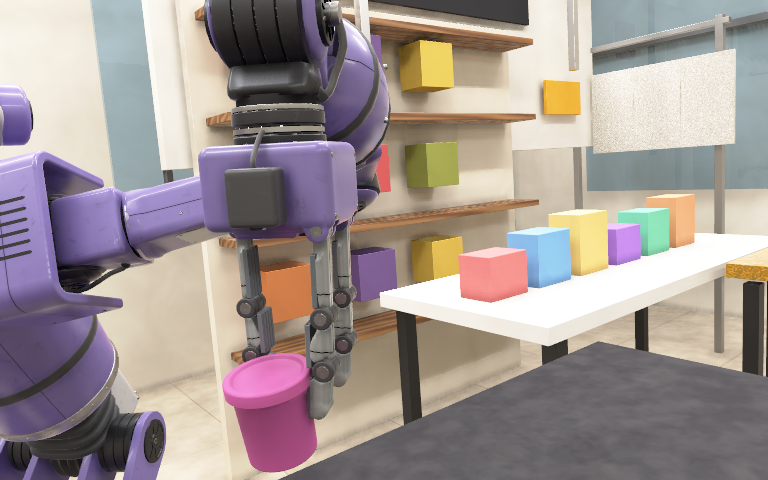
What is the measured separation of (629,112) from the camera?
11.538ft

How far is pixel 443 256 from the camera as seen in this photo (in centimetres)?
267.6

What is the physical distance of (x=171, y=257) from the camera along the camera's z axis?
342.1 cm

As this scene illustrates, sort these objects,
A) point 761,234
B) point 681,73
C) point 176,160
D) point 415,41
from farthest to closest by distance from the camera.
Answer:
1. point 761,234
2. point 681,73
3. point 415,41
4. point 176,160

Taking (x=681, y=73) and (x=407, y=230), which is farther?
(x=681, y=73)

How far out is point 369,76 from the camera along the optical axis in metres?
0.454

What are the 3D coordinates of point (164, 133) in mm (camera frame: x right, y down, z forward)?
(-796, -386, 2068)

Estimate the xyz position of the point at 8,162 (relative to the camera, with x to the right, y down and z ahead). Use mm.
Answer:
(-424, -87, 643)

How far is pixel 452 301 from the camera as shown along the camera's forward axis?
179.5 cm

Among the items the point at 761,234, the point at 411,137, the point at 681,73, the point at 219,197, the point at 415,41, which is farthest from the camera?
the point at 761,234

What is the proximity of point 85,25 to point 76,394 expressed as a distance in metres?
2.819

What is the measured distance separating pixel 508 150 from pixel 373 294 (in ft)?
4.208

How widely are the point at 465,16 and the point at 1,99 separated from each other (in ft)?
8.669

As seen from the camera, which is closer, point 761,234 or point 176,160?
point 176,160

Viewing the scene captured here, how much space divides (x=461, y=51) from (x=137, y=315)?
2342mm

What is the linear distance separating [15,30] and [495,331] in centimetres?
284.6

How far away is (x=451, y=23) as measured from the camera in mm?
2859

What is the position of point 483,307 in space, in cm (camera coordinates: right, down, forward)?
(29.6, 20.1, 169.5)

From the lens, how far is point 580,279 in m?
1.983

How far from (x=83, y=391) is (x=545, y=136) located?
305.9 cm

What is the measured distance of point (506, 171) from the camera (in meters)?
3.180

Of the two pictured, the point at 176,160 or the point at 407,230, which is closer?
the point at 176,160

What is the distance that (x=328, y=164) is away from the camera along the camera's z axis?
0.356 metres
